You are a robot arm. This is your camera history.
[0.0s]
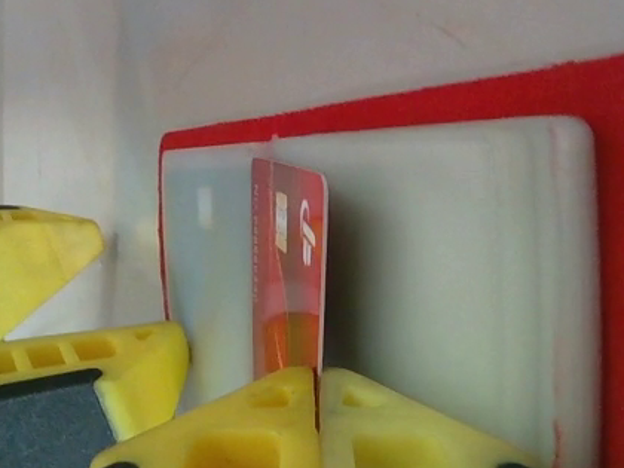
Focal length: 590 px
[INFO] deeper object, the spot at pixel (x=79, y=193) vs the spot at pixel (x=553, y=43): The spot at pixel (x=79, y=193).
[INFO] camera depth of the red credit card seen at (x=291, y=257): 11.5 cm.
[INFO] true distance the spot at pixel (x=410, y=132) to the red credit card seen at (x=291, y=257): 3.5 cm.
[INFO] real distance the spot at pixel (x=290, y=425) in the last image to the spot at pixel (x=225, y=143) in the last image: 9.6 cm.
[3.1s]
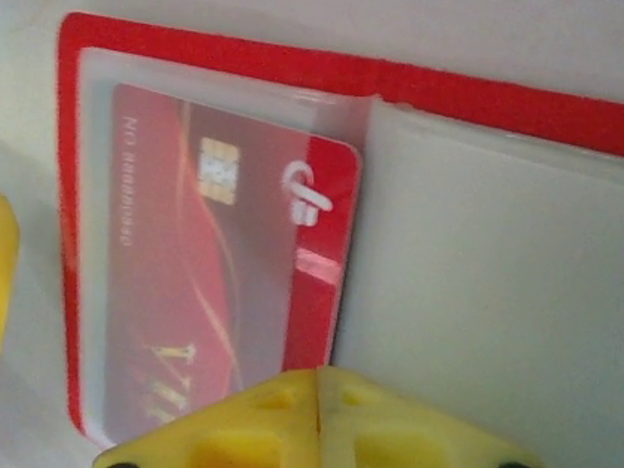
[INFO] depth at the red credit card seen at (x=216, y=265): 12.1 cm.
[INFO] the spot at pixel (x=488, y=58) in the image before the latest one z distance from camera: 8.5 cm.
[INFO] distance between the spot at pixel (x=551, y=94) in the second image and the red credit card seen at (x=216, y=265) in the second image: 7.3 cm.
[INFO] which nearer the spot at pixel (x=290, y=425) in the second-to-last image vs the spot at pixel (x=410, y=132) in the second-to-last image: The spot at pixel (x=290, y=425) in the second-to-last image.
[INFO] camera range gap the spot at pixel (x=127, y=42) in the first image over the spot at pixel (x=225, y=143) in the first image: 7.4 cm.
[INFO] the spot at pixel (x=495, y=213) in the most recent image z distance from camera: 8.5 cm.
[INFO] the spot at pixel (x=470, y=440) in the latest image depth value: 7.0 cm.
